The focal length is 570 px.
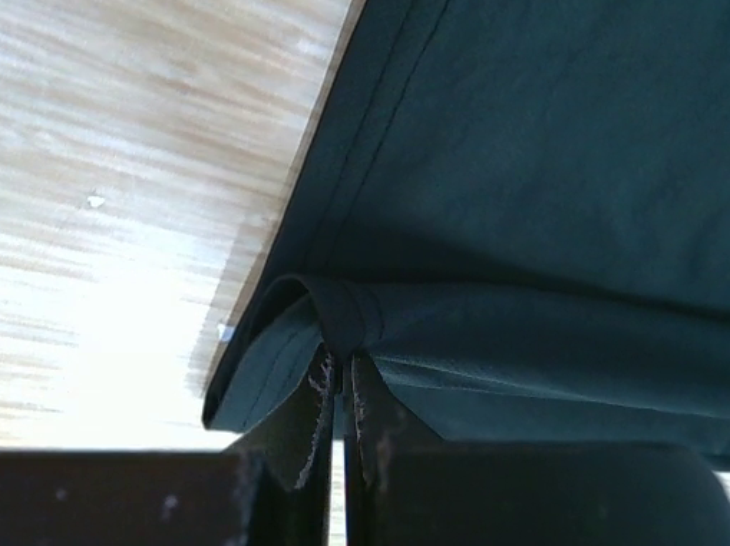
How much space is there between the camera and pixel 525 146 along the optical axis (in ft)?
0.541

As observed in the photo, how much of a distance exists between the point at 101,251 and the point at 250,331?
50 mm

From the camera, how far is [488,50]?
143 mm

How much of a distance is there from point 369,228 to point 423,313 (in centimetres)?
3.2

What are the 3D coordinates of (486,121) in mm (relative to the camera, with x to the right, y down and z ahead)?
(33, -42, 156)

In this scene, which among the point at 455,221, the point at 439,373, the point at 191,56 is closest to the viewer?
the point at 191,56

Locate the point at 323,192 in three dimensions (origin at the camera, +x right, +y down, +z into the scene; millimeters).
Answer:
(-12, -22, 156)

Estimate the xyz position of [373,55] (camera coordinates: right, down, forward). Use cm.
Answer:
(0.2, -5.2, 13.5)

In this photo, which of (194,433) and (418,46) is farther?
(194,433)

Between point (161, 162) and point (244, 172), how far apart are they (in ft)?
0.068

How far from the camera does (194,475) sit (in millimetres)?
33

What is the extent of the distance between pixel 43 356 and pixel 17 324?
15 mm

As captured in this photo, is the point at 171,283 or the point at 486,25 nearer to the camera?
the point at 486,25

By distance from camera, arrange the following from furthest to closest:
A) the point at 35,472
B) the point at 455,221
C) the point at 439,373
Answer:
the point at 439,373
the point at 455,221
the point at 35,472

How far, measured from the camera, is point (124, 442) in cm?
20.9

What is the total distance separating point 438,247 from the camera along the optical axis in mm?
180

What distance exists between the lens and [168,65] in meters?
0.126

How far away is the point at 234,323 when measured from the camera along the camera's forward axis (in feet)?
0.593

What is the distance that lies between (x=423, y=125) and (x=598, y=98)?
52 millimetres

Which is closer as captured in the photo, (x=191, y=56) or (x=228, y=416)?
(x=191, y=56)

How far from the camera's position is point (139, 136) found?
135 mm

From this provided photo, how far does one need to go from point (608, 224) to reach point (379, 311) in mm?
86

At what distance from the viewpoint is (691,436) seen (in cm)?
29.2
